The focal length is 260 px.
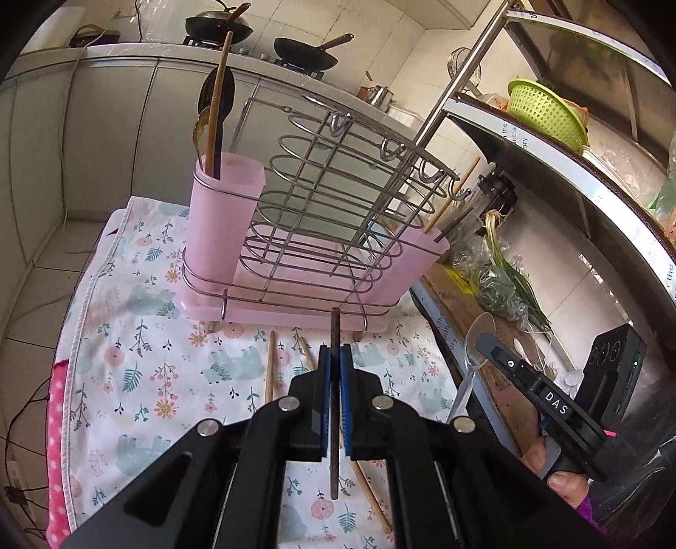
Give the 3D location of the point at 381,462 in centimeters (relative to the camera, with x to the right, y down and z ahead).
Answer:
(4.7, 19.8, 22.3)

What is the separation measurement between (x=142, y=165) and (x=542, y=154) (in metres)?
1.20

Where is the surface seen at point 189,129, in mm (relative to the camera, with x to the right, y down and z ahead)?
(-531, -530, 726)

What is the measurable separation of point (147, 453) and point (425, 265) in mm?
333

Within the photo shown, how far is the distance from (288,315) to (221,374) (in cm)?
9.8

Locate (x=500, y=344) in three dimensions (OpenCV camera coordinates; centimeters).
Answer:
(13.8, 5.8, 18.5)

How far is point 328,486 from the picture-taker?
0.18 metres

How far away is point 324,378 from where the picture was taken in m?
0.09

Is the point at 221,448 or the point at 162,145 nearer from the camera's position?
the point at 221,448

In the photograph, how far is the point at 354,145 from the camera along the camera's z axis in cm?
101.2

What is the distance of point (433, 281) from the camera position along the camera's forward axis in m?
0.54

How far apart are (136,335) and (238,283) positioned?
12.5cm

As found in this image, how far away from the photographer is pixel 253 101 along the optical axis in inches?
29.10

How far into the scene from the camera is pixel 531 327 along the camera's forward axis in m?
0.56

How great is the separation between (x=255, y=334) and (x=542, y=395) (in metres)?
0.28

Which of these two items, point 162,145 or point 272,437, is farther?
point 162,145

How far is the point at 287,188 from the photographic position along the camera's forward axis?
1059 millimetres

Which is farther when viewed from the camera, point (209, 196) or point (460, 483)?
point (209, 196)

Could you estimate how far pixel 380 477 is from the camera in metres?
0.21

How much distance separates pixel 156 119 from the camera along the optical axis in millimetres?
640

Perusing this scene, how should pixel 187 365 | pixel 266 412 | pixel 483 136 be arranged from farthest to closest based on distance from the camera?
pixel 483 136
pixel 187 365
pixel 266 412

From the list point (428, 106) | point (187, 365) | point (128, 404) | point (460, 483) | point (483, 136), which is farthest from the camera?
point (428, 106)

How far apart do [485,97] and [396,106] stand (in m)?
0.78
